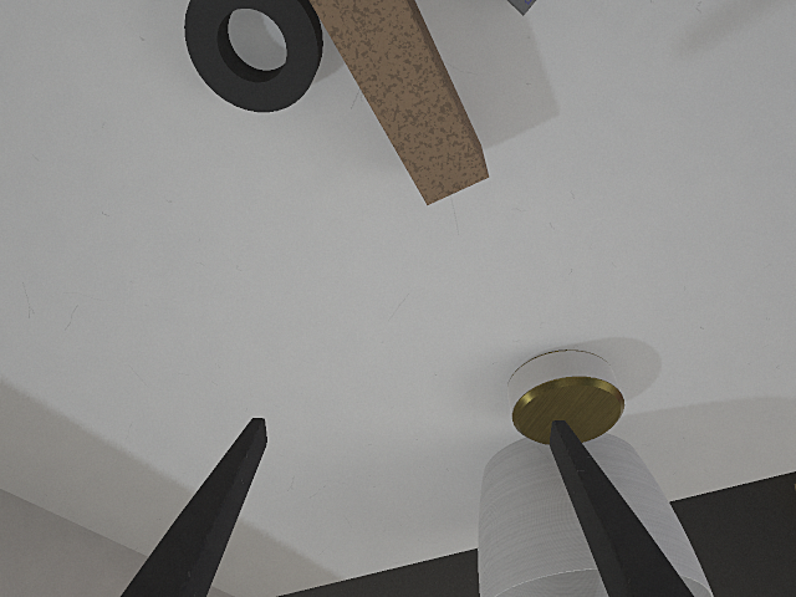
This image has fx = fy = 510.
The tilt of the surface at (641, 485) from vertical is 8 deg.
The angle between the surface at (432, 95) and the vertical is 90 deg.
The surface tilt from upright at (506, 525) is 4 deg.
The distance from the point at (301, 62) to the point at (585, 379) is 27.9 cm.
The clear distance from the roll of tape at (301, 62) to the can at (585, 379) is 25.4 cm.
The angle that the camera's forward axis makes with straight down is 41 deg.
